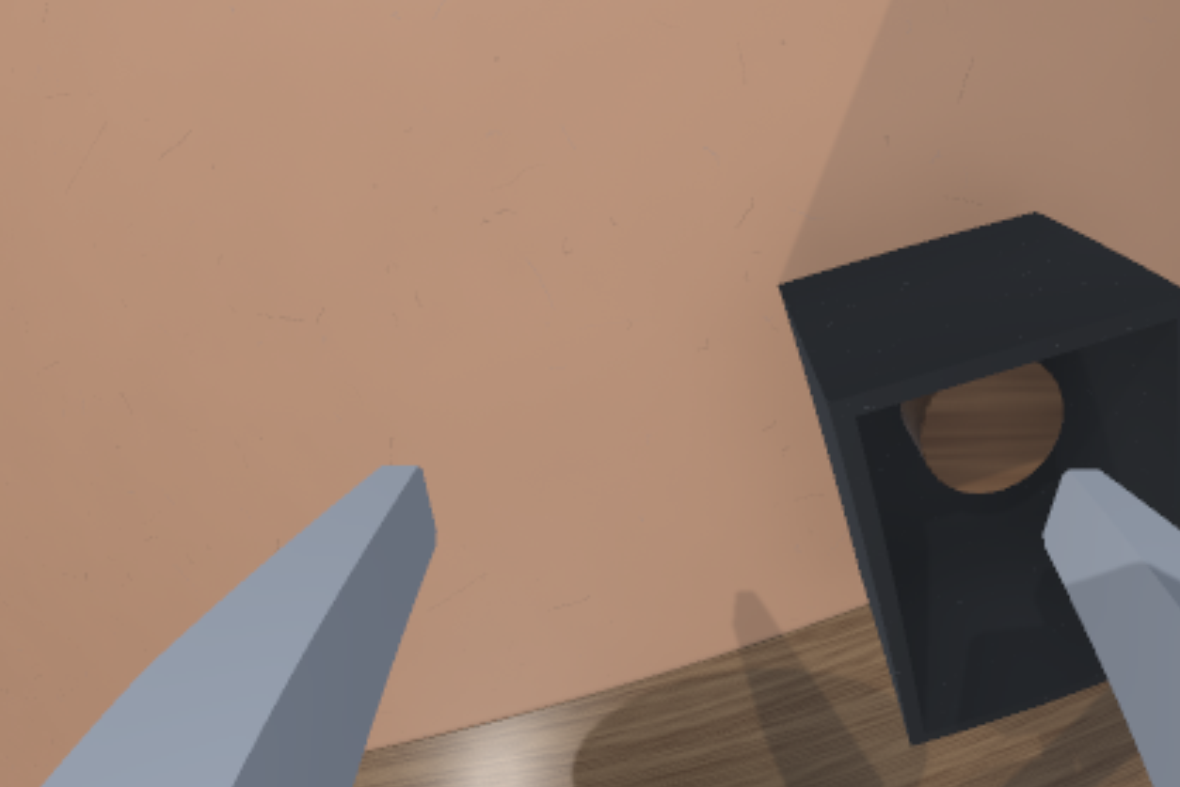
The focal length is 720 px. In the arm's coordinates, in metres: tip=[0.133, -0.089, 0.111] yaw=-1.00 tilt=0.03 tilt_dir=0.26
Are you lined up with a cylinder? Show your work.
Cylinder: pixel (989, 427)
Going straight down, the gripper lands at: (719, 292)
Error right in the picture ≈ 0.078 m
Error up in the picture ≈ -0.029 m
Picture right, in the arm's axes = (cos(yaw), sin(yaw)) = (cos(-1.00), sin(-1.00)) = (0.540, -0.841)
Picture up, in the arm's axes = (-sin(yaw), cos(yaw)) = (0.841, 0.540)
Move = error right · picture right + error up · picture up = 0.078 · (0.540, -0.841) + (-0.029) · (0.841, 0.540) = (0.018, -0.081) m
Target = tip + move = (0.133, -0.089) + (0.018, -0.081) = (0.151, -0.170) m
Length of the move = √(0.018² + (-0.081)²) = 0.083 m
Lined up (within 0.02 m)? 0.083 ≥ 0.02, so no
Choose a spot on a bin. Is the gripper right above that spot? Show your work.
Bin: pixel (989, 548)
Going straight down, the gripper lands at: (719, 292)
Error right in the picture ≈ 0.097 m
Error up in the picture ≈ -0.085 m
Picture right, in the arm's axes = (cos(yaw), sin(yaw)) = (cos(-1.00), sin(-1.00)) = (0.540, -0.841)
Picture up, in the arm's axes = (-sin(yaw), cos(yaw)) = (0.841, 0.540)
Move = error right · picture right + error up · picture up = 0.097 · (0.540, -0.841) + (-0.085) · (0.841, 0.540) = (-0.019, -0.127) m
Target = tip + move = (0.133, -0.089) + (-0.019, -0.127) = (0.114, -0.216) m
Length of the move = √((-0.019)² + (-0.127)²) = 0.128 m
Lined up (within 0.02 m)? 0.128 ≥ 0.02, so no
